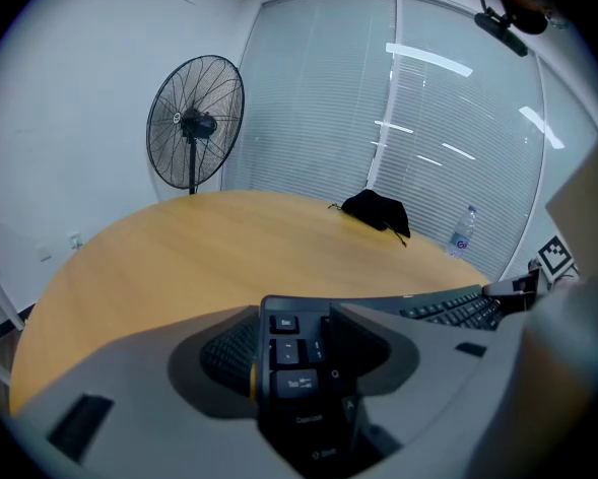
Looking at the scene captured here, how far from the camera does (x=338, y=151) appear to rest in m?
0.72

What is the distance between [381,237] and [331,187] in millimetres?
509

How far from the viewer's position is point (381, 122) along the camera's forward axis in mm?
597

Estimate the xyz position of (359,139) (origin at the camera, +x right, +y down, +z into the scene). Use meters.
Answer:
(0.313, -0.506, 0.666)

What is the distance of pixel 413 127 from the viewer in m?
0.55

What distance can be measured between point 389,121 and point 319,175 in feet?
1.52

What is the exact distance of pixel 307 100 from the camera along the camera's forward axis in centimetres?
67.1

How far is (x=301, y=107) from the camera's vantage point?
27.37 inches

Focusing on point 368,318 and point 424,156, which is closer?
point 368,318

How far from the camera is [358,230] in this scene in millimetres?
374

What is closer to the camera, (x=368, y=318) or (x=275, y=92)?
(x=368, y=318)

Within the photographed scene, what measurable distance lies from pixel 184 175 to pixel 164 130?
0.905 feet

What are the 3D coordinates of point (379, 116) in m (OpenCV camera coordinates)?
(0.406, -0.611, 0.587)

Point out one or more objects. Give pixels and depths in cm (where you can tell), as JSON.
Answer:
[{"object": "key rows", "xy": [455, 310]}, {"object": "pedestal fan", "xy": [195, 123], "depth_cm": 57.3}]

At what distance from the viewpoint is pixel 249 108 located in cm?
78.5

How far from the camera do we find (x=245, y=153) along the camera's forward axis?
911 mm

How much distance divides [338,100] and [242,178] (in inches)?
30.19

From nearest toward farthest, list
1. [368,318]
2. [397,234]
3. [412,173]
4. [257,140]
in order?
1. [368,318]
2. [397,234]
3. [412,173]
4. [257,140]
